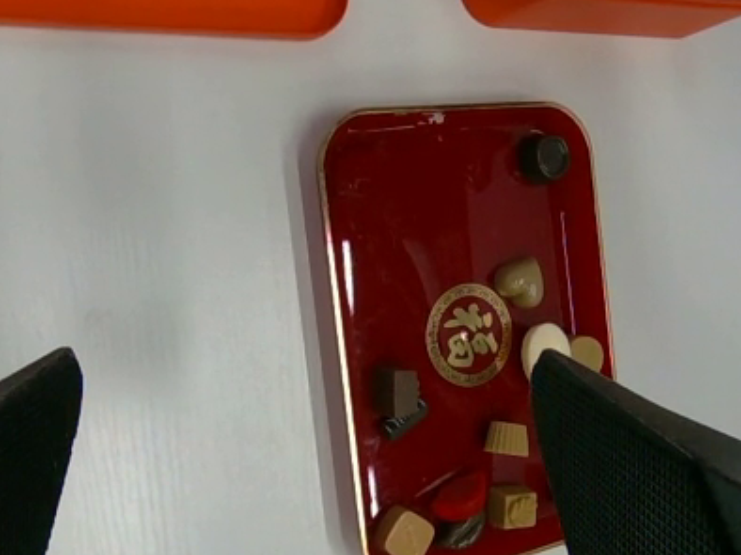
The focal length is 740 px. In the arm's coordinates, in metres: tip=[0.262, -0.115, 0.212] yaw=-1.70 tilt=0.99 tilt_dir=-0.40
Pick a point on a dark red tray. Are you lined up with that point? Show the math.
Dark red tray: at (429, 204)
Spot straight below the gripper: (140, 344)
Offset right in the picture ≈ 0.148 m
Offset up in the picture ≈ 0.071 m
Picture right, in the arm's axes = (cos(yaw), sin(yaw)) = (cos(-1.70), sin(-1.70)) = (-0.129, -0.992)
Picture up, in the arm's axes = (-sin(yaw), cos(yaw)) = (0.992, -0.129)
Move = offset right × picture right + offset up × picture up = 0.148 × (-0.129, -0.992) + 0.071 × (0.992, -0.129) = (0.051, -0.156) m
Goal = tip + move = (0.262, -0.115) + (0.051, -0.156) = (0.313, -0.271) m
Distance to move = √(0.051² + (-0.156)²) = 0.164 m
Lined up (within 0.02 m)? 0.164 ≥ 0.02, so no
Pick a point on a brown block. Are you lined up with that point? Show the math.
Brown block: at (510, 501)
Spot straight below the gripper: (140, 344)
Offset right in the picture ≈ 0.193 m
Offset up in the picture ≈ -0.086 m
Picture right, in the arm's axes = (cos(yaw), sin(yaw)) = (cos(-1.70), sin(-1.70)) = (-0.129, -0.992)
Picture up, in the arm's axes = (-sin(yaw), cos(yaw)) = (0.992, -0.129)
Move = offset right × picture right + offset up × picture up = 0.193 × (-0.129, -0.992) + (-0.086) × (0.992, -0.129) = (-0.110, -0.180) m
Goal = tip + move = (0.262, -0.115) + (-0.110, -0.180) = (0.152, -0.295) m
Distance to move = √((-0.110)² + (-0.180)²) = 0.211 m
Lined up (within 0.02 m)? 0.211 ≥ 0.02, so no
